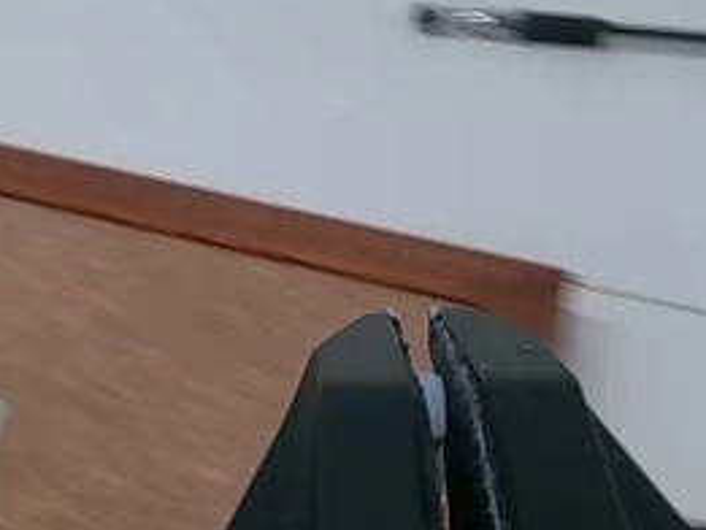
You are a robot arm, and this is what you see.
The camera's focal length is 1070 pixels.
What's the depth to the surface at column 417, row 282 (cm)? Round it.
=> about 23 centimetres
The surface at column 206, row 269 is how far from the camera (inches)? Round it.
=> about 9 inches
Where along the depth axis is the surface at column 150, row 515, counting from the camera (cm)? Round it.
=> about 18 centimetres
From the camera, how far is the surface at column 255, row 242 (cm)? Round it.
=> about 24 centimetres
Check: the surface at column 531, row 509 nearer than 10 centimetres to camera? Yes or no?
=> yes
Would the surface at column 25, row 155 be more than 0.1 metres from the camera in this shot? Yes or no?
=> yes
